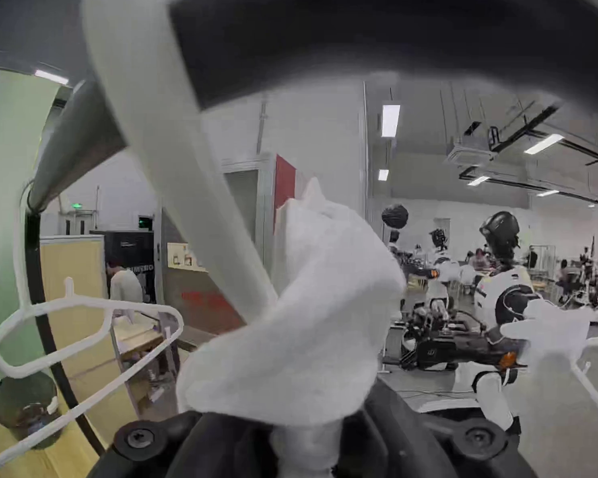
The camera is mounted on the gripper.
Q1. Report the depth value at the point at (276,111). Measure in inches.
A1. The point at (276,111) sits about 41.1in away.

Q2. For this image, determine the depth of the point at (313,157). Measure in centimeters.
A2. Somewhere near 98.8cm.

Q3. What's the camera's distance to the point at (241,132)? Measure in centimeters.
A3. The depth is 110.5cm.

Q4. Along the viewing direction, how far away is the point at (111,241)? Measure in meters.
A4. Looks like 2.074m.

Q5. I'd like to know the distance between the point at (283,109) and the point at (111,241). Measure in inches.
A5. It's about 95.4in.

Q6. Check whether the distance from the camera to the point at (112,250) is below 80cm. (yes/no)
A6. No.

